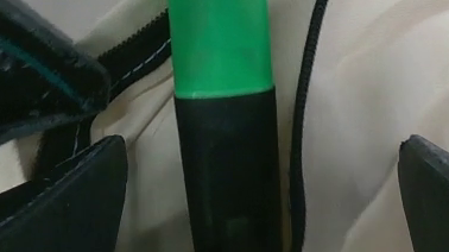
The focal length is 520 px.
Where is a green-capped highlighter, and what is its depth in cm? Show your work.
Location: (220, 35)
Endpoints: (180, 146), (276, 139)
Size in pixels = √((276 - 180)² + (146 - 139)²) = 96 px
True size ≈ 2.6 cm
Distance = focal length × true size / size in pixels = 520 × 2.6 / 96 = 14.1 cm
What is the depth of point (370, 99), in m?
0.164
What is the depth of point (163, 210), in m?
0.161
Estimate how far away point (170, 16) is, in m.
0.135
